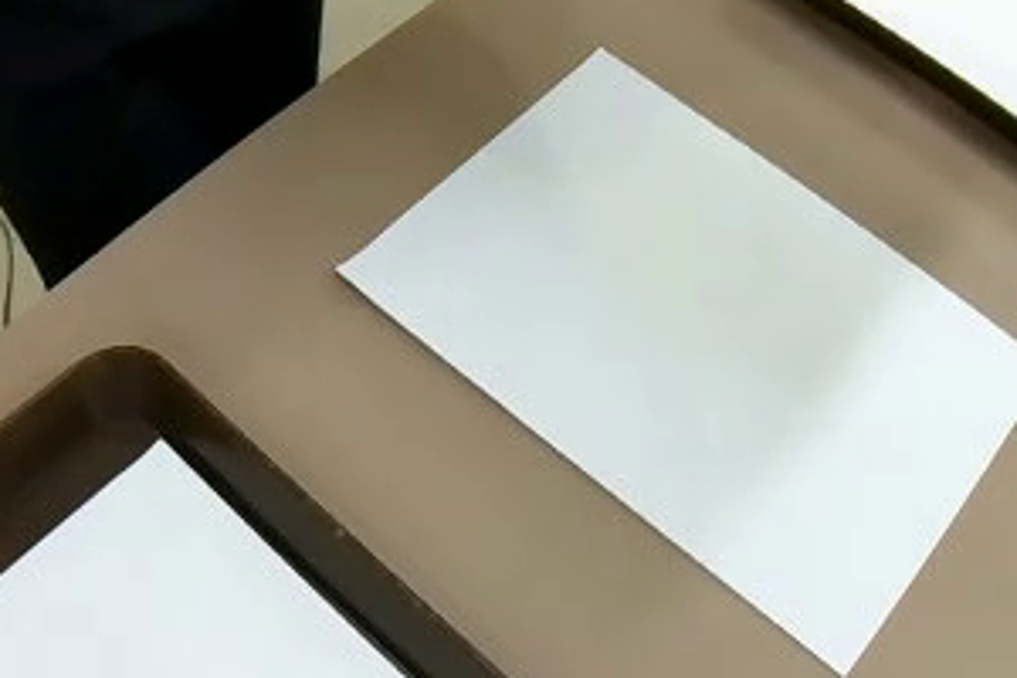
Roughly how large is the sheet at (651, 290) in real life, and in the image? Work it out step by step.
Actual span ≈ 29.0 cm
Edges: (479, 156), (946, 521)
Span in the image = √((946 − 479)² + (521 − 156)²) = 593 px
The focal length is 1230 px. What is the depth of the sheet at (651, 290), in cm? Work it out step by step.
Distance from the camera = focal length × actual span ÷ span in the image = 1230 × 29.0 ÷ 593 = 60.2 cm
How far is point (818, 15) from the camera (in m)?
0.682
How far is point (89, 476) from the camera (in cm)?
51.1
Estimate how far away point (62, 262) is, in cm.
88.4
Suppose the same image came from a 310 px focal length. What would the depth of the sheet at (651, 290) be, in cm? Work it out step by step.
Distance from the camera = focal length × actual span ÷ span in the image = 310 × 29.0 ÷ 593 = 15.2 cm
